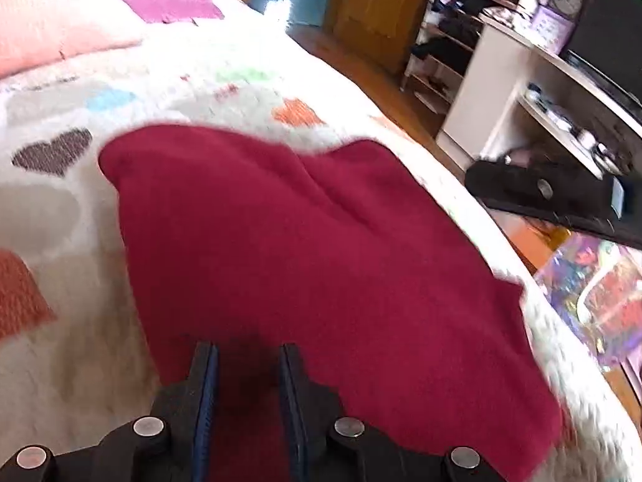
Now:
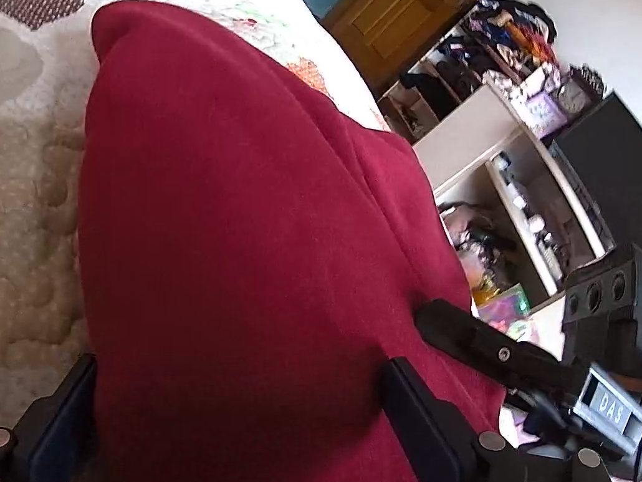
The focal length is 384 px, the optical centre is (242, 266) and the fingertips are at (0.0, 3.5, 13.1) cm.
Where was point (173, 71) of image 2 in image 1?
[165, 190]
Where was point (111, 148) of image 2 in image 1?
[145, 259]
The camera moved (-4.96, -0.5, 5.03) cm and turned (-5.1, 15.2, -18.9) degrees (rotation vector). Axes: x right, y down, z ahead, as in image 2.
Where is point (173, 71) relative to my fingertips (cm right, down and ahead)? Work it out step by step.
Same point in image 1: (165, 190)
Lens distortion: noticeable, but triangulation still works here
Without the rotation = (165, 190) rotated by (5.1, -15.2, 18.9) degrees = (88, 105)
Parallax in x = 88 - 173 = -85 px
Pixels from centre = 88 - 242 = -154 px
Depth = (focal length * move right - pixels from centre * move ahead) / parallax = (384 * (-4.96) - (-154) * 5.03) / (-85) = (-1904.64 - (-774.62)) / (-85) = -1130.02 / (-85) = 13.3 cm
Right of the camera ~ -2.7 cm
Down from the camera ~ -7.5 cm
Offset = (right, down, depth) - fingertips = (-2.7, -7.5, 13.3) - (0.0, 3.5, 13.1) = (-2.7, -11.0, 0.2) cm
Between the fingers? no
